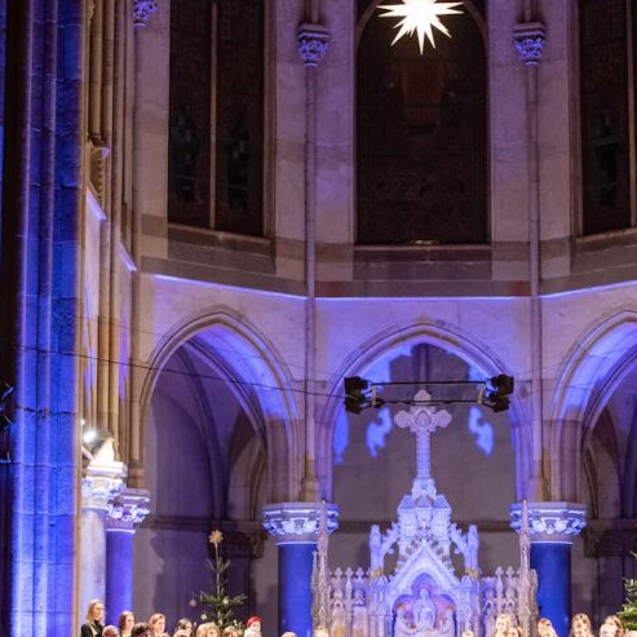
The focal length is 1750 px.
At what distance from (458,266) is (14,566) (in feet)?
40.0

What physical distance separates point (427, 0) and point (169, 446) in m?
8.85

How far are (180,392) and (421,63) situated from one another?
669 centimetres

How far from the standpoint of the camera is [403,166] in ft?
89.6

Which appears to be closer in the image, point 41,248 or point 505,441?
point 41,248

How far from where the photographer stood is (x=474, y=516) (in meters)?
29.2

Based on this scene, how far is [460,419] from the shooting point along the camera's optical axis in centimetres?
2942

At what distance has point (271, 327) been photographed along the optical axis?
86.0 ft

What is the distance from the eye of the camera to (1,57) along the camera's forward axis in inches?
672

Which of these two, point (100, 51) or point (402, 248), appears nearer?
point (100, 51)

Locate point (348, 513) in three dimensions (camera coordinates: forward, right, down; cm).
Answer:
(2935, 50, 326)

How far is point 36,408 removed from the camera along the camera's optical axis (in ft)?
54.5

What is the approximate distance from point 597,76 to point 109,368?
30.1 feet

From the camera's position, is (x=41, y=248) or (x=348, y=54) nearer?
(x=41, y=248)

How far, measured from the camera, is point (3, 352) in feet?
54.5

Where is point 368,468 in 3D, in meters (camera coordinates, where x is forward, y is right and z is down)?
(29.53, 0.85, 2.52)

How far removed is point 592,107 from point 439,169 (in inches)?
100

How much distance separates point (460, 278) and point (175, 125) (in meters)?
4.91

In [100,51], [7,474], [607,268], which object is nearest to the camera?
[7,474]

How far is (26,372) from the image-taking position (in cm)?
1660

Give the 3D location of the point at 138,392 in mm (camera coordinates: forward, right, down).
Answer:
(24613, -2515, 1031)

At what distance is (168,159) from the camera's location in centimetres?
2578

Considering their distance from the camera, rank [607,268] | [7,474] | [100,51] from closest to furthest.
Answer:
[7,474] < [100,51] < [607,268]
